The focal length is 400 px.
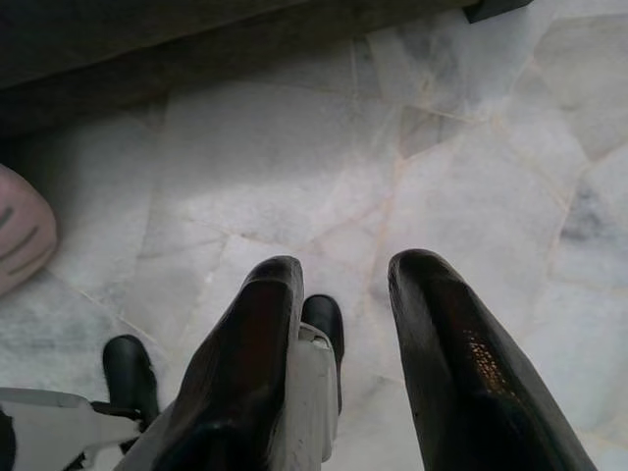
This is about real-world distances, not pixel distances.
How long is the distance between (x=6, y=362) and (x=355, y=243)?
1.925ft

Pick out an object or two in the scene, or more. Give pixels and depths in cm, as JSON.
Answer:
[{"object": "pink pillow", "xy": [19, 241], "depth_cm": 54.7}]

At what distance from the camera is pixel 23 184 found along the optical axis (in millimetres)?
535

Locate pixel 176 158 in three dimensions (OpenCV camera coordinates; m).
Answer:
(-0.237, -0.124, 0.678)

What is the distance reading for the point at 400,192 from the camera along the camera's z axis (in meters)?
0.662

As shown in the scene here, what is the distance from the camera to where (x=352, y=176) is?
2.186 feet

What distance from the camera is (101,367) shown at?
626 mm

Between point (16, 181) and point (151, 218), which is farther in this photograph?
point (151, 218)

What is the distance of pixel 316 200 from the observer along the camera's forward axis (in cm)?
66.1

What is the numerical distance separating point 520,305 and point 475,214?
0.534ft

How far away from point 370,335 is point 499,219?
287 mm

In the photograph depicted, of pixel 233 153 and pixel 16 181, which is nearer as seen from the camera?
pixel 16 181

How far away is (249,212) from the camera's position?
65.9cm

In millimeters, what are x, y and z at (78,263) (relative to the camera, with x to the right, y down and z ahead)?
(-387, 54, 649)

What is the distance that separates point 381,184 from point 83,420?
0.509 meters

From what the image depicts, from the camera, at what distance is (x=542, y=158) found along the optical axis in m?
0.673

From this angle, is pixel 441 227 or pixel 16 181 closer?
pixel 16 181

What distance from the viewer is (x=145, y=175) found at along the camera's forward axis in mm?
675
